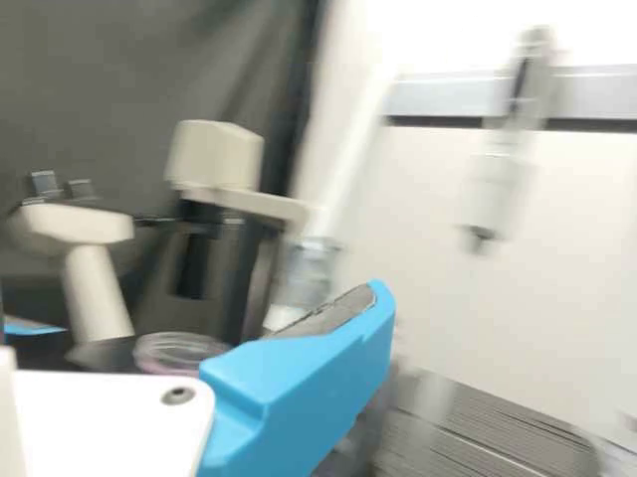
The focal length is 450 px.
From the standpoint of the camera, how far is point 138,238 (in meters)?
0.91

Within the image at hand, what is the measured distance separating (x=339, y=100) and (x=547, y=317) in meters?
0.71

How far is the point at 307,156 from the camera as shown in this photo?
1.21 m

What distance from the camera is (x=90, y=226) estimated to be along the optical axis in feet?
1.87

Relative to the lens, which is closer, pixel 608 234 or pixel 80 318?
pixel 80 318

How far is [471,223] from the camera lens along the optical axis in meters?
0.32

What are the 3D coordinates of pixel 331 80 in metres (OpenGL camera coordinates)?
(0.035, 0.413, -1.182)

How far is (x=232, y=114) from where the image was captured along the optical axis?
105.5 centimetres

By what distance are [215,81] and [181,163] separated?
0.58 meters

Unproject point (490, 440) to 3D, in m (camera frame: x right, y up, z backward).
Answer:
(0.206, -0.244, -0.542)

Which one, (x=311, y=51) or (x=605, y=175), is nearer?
(x=605, y=175)

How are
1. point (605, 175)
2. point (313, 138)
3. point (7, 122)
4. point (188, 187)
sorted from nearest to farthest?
point (188, 187)
point (7, 122)
point (605, 175)
point (313, 138)

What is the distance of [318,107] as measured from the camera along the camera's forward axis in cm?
120.1

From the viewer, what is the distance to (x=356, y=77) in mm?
1141

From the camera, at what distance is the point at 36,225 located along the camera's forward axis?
0.53m

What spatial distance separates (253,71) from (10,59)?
0.54 m

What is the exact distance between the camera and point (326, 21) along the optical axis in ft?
3.92

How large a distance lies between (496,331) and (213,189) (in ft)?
2.41

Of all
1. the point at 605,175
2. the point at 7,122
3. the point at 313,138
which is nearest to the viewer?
the point at 7,122

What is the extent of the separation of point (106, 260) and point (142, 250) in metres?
0.36

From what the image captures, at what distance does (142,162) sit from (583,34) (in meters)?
0.89

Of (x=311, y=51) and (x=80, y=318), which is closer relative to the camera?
(x=80, y=318)

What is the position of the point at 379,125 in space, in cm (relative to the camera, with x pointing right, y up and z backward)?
(5.6, 10.4, -41.4)
